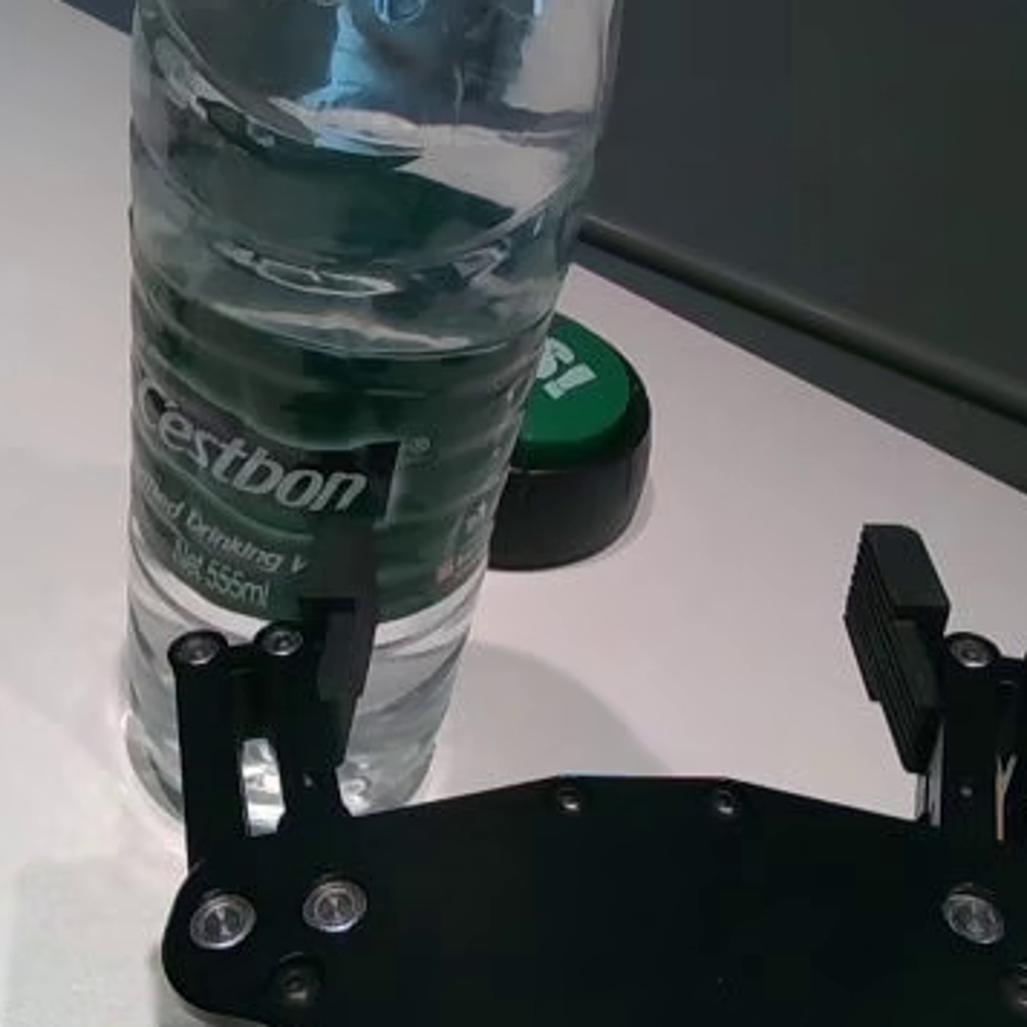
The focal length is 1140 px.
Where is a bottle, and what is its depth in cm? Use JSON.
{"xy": [376, 10], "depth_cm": 12.1}
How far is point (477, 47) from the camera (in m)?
0.125
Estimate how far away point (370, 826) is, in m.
0.109
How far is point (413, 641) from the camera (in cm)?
18.5
